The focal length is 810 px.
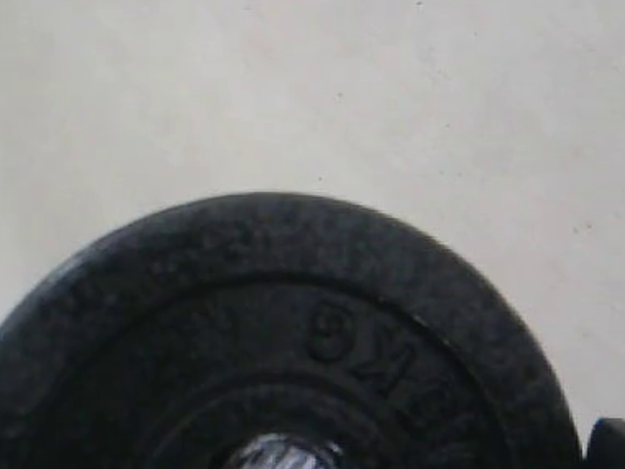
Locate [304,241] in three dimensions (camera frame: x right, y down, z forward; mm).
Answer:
(-1, 1, 99)

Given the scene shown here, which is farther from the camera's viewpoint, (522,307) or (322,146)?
(322,146)

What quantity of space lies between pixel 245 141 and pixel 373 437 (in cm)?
28.8

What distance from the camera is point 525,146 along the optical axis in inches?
11.01

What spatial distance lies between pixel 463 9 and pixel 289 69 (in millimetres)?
89

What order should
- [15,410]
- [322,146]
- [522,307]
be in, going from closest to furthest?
[15,410], [522,307], [322,146]

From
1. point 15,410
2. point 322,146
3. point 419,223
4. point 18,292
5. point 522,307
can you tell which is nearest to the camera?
point 15,410

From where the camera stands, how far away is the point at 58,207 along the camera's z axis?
0.483m

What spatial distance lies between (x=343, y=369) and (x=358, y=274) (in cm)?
1.2

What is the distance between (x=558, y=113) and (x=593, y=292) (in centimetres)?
6.0

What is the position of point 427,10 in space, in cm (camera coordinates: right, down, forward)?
(4.4, -8.6, 31.5)

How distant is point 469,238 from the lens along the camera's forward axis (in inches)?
11.37

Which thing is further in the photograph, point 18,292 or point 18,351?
point 18,292

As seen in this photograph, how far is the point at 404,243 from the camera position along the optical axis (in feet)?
0.333

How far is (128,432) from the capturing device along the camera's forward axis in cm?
9.5

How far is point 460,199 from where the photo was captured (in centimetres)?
29.4

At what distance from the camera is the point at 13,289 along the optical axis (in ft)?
1.660

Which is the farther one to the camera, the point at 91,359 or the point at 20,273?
the point at 20,273

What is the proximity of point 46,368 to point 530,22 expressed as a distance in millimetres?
236

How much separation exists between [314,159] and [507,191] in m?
0.094

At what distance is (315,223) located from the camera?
0.326ft

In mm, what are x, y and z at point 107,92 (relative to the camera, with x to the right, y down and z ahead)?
(-118, -82, 464)

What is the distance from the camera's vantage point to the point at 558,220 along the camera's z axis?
0.878 ft
